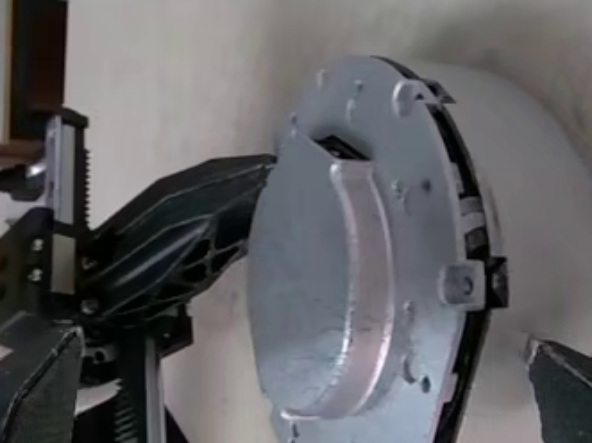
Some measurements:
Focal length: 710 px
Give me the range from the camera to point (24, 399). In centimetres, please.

Approximately 7.6 cm.

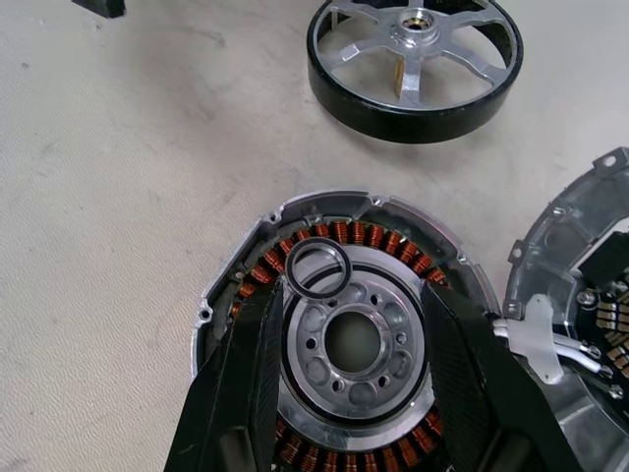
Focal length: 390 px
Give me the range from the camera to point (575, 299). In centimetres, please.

Approximately 10.4 cm.

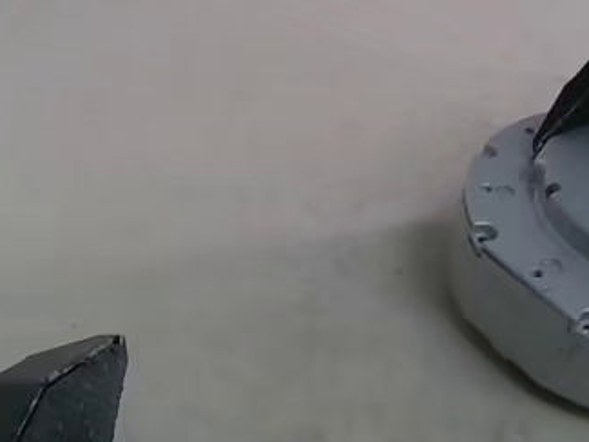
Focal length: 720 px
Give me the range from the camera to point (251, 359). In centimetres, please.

Approximately 17.4 cm.

